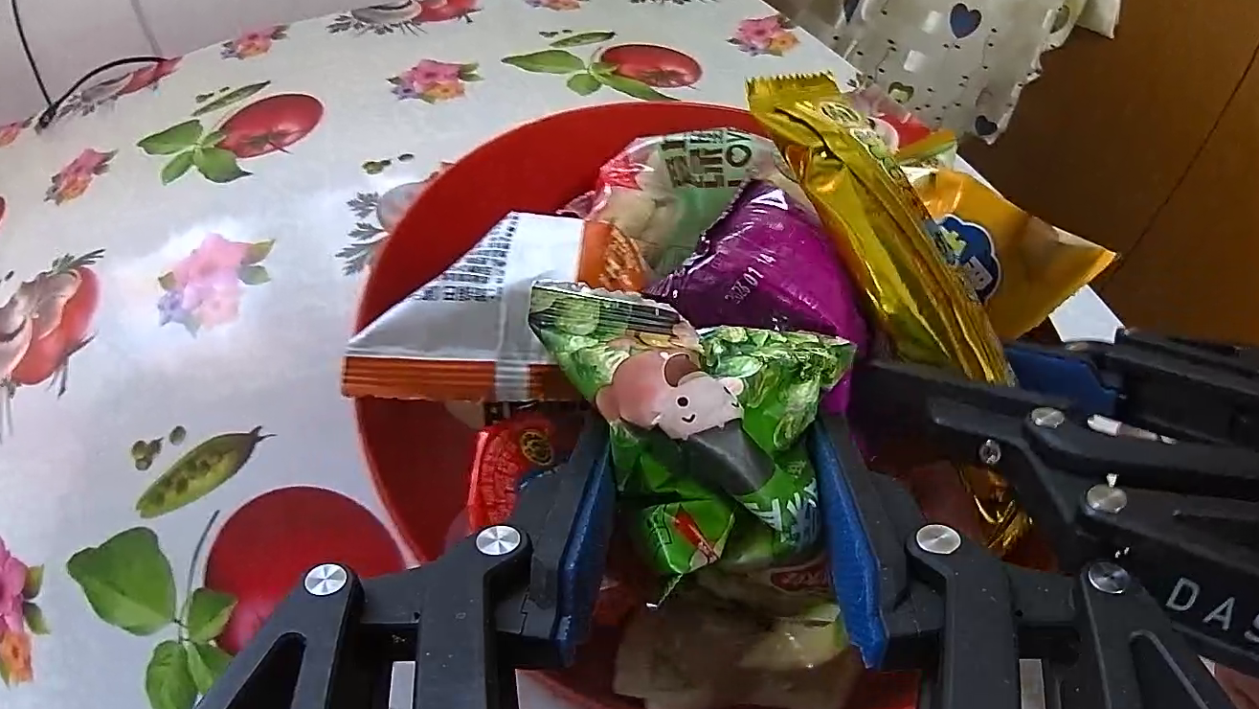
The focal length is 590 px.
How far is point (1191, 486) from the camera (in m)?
0.071
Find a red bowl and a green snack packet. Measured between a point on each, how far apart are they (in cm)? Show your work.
Red bowl: pixel (539, 165), depth ≈ 19.2 cm
Green snack packet: pixel (709, 416), depth ≈ 9.6 cm
Difference across the image ≈ 8.4 cm
Depth difference = 19.2 - 9.6 = 9.6 cm
Distance = √(difference across the image² + depth difference²) = √(8.4² + 9.6²) = 12.8 cm
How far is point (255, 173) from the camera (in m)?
0.221
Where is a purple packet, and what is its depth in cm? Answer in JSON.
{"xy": [768, 264], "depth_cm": 13.2}
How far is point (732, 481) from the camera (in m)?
0.093
